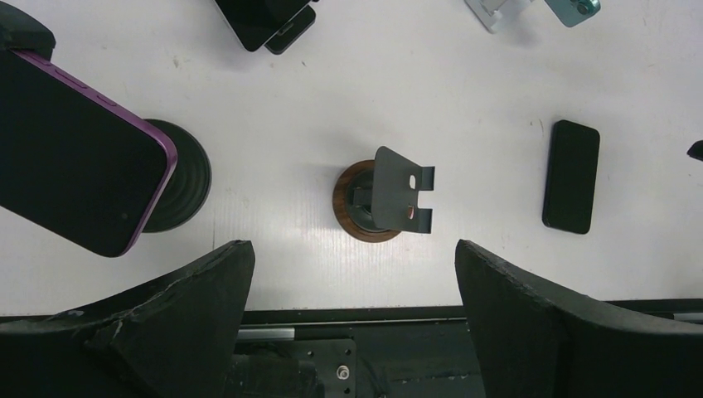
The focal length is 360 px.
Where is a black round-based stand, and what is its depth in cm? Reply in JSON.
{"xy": [186, 190], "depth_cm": 35.2}
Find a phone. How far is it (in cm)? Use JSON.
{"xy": [89, 159], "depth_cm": 14.9}
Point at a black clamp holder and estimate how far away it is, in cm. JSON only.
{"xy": [379, 186], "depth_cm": 29.2}
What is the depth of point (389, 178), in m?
0.31
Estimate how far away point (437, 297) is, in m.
0.42
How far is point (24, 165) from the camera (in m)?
0.15
